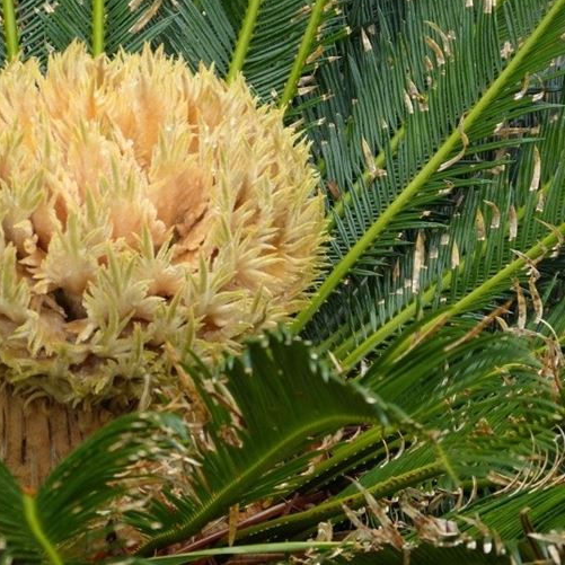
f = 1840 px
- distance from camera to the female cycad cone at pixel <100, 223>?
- The depth is 159 centimeters.
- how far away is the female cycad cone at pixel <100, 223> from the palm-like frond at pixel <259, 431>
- Just about 26 centimeters.
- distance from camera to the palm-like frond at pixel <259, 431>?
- That's 143 centimeters.
